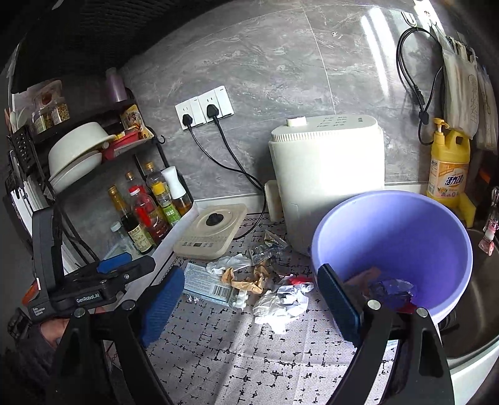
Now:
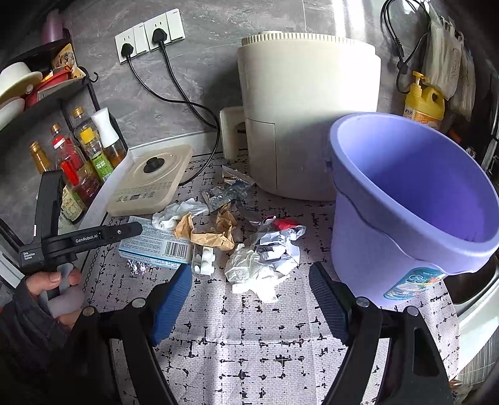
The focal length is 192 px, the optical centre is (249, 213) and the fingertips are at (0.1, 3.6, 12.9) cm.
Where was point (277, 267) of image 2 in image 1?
[288, 309]
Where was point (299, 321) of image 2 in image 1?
[296, 350]
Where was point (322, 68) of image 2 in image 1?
[329, 161]
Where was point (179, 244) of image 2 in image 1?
[223, 288]
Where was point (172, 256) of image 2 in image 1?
[217, 295]
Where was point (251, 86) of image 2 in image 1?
[280, 175]
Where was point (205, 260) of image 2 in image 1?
[239, 298]
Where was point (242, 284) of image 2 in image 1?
[261, 317]
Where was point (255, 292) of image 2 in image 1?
[270, 324]
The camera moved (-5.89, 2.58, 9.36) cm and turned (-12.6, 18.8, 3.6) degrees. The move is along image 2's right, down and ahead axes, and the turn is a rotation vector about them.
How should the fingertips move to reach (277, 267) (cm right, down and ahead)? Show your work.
Same point in image 1: (288, 309)
Lens distortion: too large to triangulate
Depth ≈ 21.0 cm
Right of the camera ≈ 3.2 cm
Down from the camera ≈ 6.1 cm
From the fingertips = (right, down, depth) − fingertips = (3.2, 6.1, 21.0) − (0.1, 3.6, 12.9) = (3.1, 2.5, 8.1) cm
If I closed now, would that point be between the fingertips? no
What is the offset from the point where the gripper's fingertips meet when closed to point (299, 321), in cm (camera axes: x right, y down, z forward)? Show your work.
Same point in image 1: (296, 350)
Lens distortion: too large to triangulate
Depth ≈ 18.7 cm
Right of the camera ≈ 5.7 cm
Down from the camera ≈ 12.2 cm
From the fingertips = (right, down, depth) − fingertips = (5.7, 12.2, 18.7) − (0.1, 3.6, 12.9) = (5.6, 8.6, 5.8) cm
If I closed now, would that point be between the fingertips? no
